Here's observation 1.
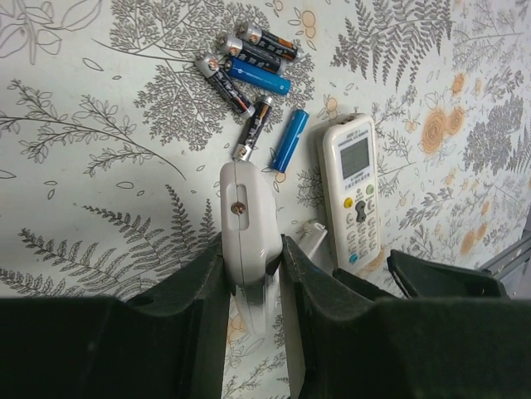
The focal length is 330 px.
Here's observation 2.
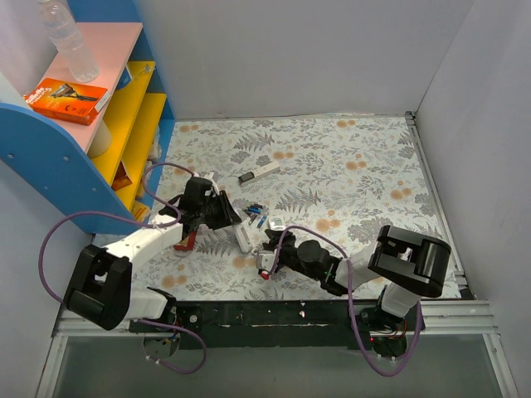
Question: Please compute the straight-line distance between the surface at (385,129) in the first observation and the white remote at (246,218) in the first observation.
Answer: 8.5 inches

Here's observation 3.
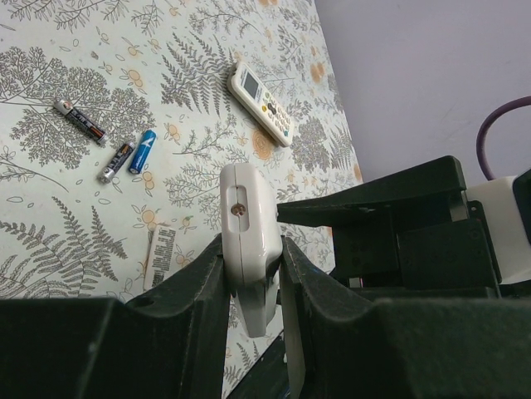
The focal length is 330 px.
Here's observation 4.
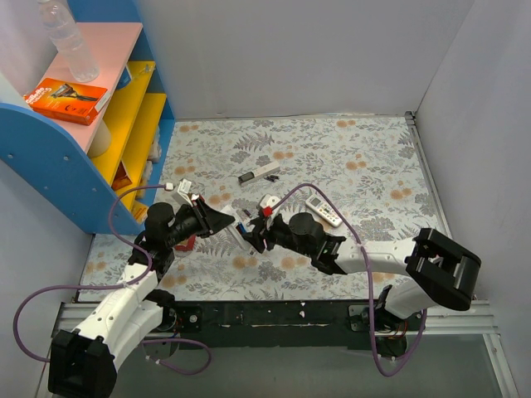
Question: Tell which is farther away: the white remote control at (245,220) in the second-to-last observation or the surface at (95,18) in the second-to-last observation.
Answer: the surface at (95,18) in the second-to-last observation

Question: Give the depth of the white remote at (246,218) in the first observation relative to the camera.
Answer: 4.5 inches

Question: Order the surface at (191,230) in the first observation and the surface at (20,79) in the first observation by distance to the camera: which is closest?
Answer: the surface at (20,79) in the first observation

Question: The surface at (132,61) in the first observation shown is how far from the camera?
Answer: 6.2 inches

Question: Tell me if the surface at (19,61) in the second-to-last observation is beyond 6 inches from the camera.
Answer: yes

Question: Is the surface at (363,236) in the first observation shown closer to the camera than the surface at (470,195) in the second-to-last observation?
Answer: no

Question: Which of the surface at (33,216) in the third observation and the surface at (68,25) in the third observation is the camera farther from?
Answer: the surface at (68,25) in the third observation

